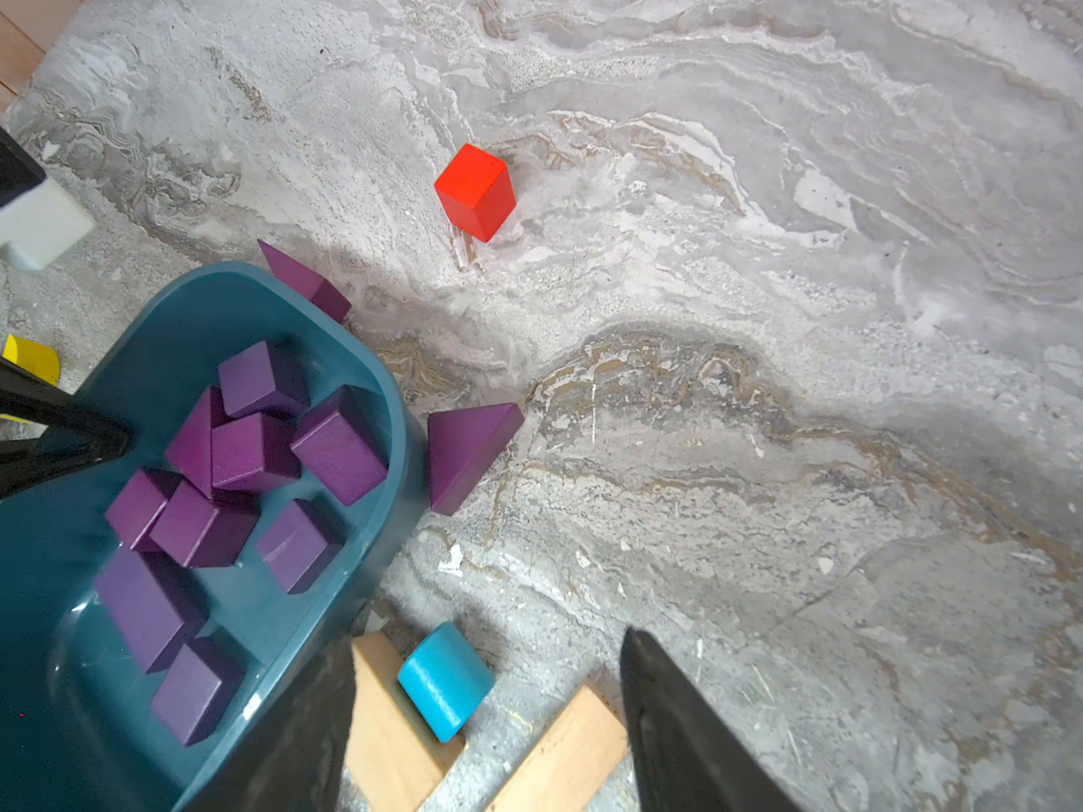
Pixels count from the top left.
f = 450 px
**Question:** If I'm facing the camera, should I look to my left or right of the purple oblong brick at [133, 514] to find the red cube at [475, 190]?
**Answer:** left

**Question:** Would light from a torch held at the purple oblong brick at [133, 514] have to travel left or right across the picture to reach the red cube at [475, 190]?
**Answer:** right

